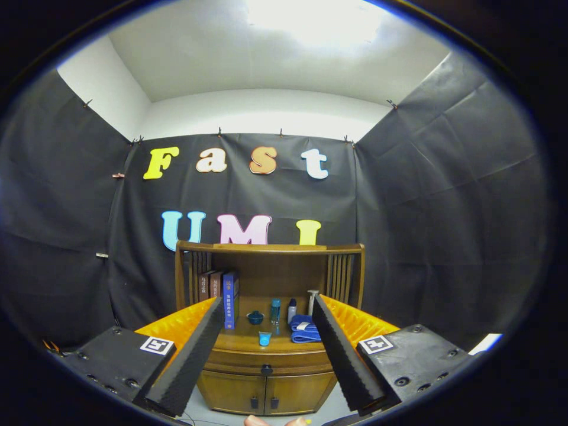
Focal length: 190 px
Is the countertop at (241, 342) more than 100 centimeters from where the picture was taken? Answer in JSON. Answer: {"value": false}
From the camera, how far is the dark bowl at (255, 317)? In cm, please. Answer in JSON. Answer: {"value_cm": 67.4}
Tell me how far into the scene the surface at (285, 235) sits, measured from the camera. In cm, please. Answer in JSON. Answer: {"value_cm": 120.0}
Looking at this photo, what's the depth of the folded blue towel at (305, 329)? In cm, please. Answer in JSON. Answer: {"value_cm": 53.4}
How far is the blue cup at (264, 338) from where the picture was taken? In cm, please. Answer in JSON. Answer: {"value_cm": 52.9}
